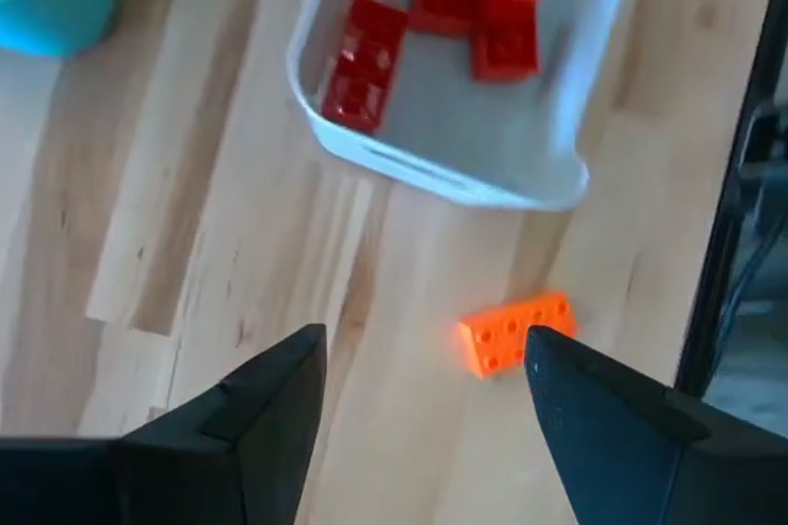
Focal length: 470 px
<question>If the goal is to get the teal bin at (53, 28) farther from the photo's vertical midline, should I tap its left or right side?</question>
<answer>right</answer>
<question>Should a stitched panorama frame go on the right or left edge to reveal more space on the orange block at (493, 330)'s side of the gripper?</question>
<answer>right</answer>
